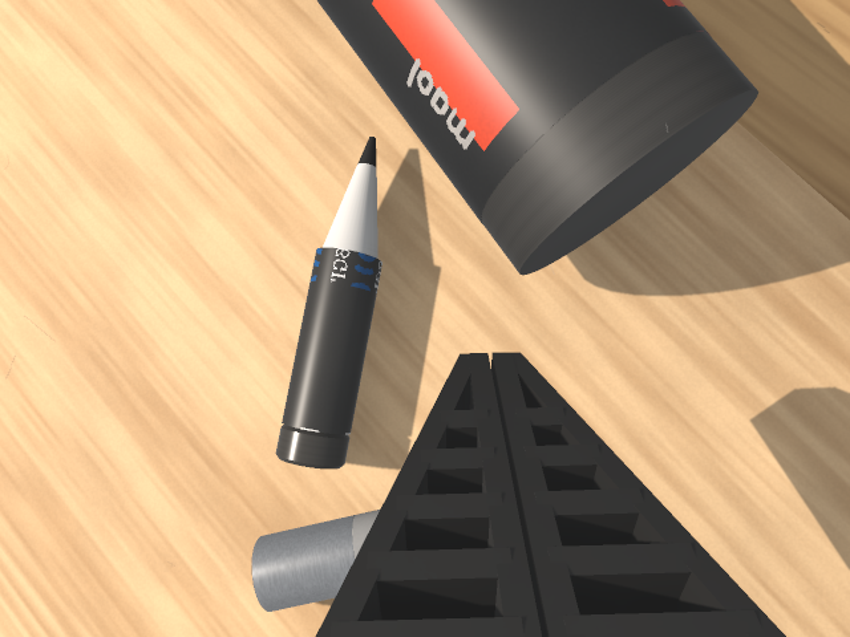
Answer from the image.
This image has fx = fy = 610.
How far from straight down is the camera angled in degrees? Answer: 9°
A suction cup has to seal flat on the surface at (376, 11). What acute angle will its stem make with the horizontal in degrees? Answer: 35°
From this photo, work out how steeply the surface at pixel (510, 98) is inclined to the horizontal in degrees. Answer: 34°
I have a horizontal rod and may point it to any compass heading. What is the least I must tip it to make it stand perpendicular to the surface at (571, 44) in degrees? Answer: 85°
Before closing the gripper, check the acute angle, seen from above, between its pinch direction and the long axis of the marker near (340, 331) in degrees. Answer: 78°
